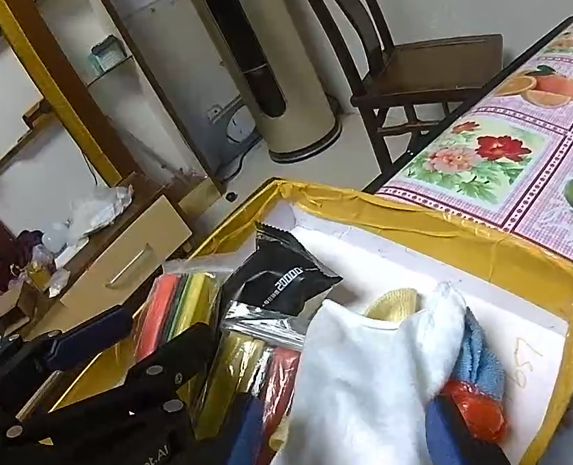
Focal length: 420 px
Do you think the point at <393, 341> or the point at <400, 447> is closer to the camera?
That would be the point at <400, 447>.
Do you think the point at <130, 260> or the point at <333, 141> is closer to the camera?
That would be the point at <130, 260>.
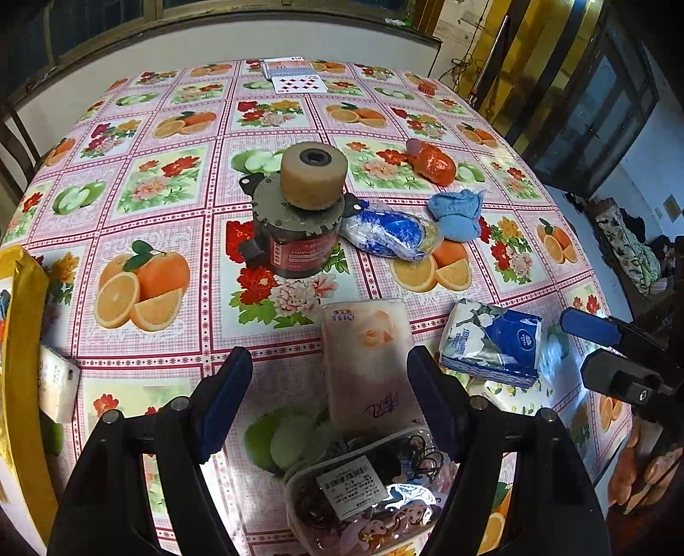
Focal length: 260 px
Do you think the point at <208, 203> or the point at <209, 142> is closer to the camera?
That would be the point at <208, 203>.
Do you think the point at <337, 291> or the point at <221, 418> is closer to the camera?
That would be the point at <221, 418>.
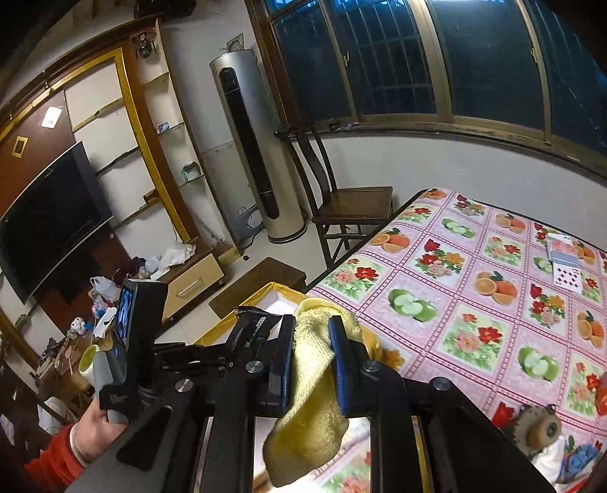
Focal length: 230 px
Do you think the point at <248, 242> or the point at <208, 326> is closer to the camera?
That would be the point at <208, 326>.
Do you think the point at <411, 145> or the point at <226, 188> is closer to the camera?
That would be the point at <411, 145>.
